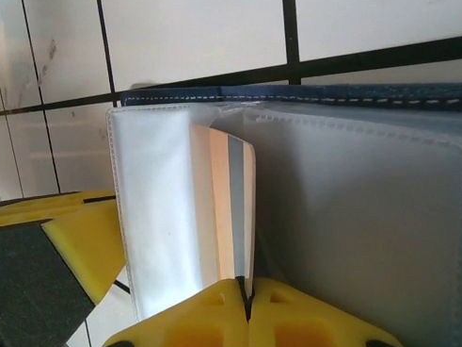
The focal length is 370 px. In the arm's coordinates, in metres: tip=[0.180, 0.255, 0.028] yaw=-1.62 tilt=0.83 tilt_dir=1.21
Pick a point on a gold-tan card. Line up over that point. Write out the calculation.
Gold-tan card: pixel (227, 208)
Going straight down, the gripper lands at: (278, 284)
Error right in the picture ≈ -0.019 m
Error up in the picture ≈ 0.017 m
Picture right, in the arm's axes = (cos(yaw), sin(yaw)) = (cos(-1.62), sin(-1.62)) = (-0.049, -0.999)
Picture up, in the arm's axes = (-sin(yaw), cos(yaw)) = (0.999, -0.049)
Move = error right × picture right + error up × picture up = -0.019 × (-0.049, -0.999) + 0.017 × (0.999, -0.049) = (0.018, 0.018) m
Target = tip + move = (0.180, 0.255) + (0.018, 0.018) = (0.198, 0.273) m
Distance to move = √(0.018² + 0.018²) = 0.025 m
Lined up to begin with (within 0.02 m)? 0.025 ≥ 0.02, so no
